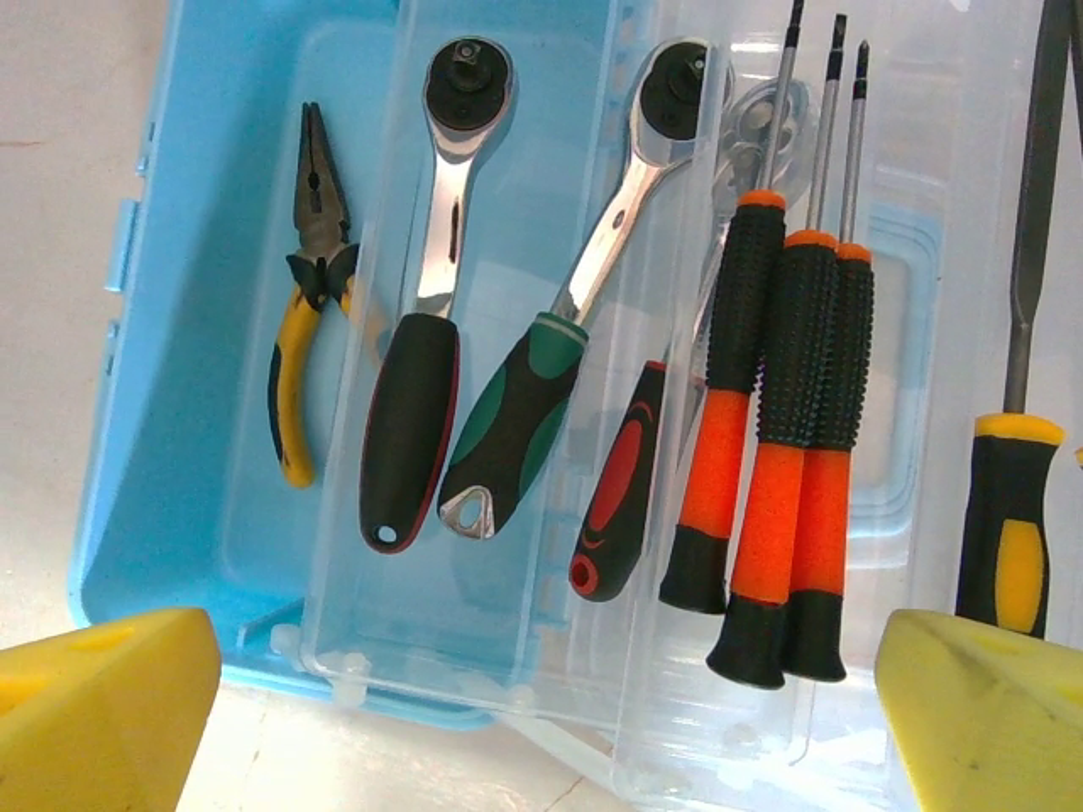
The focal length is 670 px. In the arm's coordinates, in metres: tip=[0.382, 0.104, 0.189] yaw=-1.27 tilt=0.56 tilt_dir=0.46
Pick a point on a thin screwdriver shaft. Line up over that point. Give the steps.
Thin screwdriver shaft: pixel (765, 181)
Going straight down, the gripper lands at: (578, 559)
Offset right in the picture ≈ 0.047 m
Offset up in the picture ≈ 0.094 m
Picture right, in the arm's axes = (cos(yaw), sin(yaw)) = (cos(-1.27), sin(-1.27)) = (0.296, -0.955)
Picture up, in the arm's axes = (-sin(yaw), cos(yaw)) = (0.955, 0.296)
Move = offset right × picture right + offset up × picture up = 0.047 × (0.296, -0.955) + 0.094 × (0.955, 0.296) = (0.104, -0.017) m
New position = tip + move = (0.382, 0.104) + (0.104, -0.017) = (0.486, 0.087) m
Distance to move = √(0.104² + (-0.017)²) = 0.105 m
Already lined up (within 0.02 m)? 0.105 ≥ 0.02, so no
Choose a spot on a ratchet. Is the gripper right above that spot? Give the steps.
Ratchet: pixel (471, 76)
Going straight down, the gripper lands at: (578, 559)
Offset right in the picture ≈ -0.029 m
Offset up in the picture ≈ 0.134 m
Picture right, in the arm's axes = (cos(yaw), sin(yaw)) = (cos(-1.27), sin(-1.27)) = (0.296, -0.955)
Picture up, in the arm's axes = (-sin(yaw), cos(yaw)) = (0.955, 0.296)
Move = offset right × picture right + offset up × picture up = -0.029 × (0.296, -0.955) + 0.134 × (0.955, 0.296) = (0.119, 0.067) m
New position = tip + move = (0.382, 0.104) + (0.119, 0.067) = (0.501, 0.171) m
Distance to move = √(0.119² + 0.067²) = 0.137 m
Lined up (within 0.02 m)? 0.137 ≥ 0.02, so no
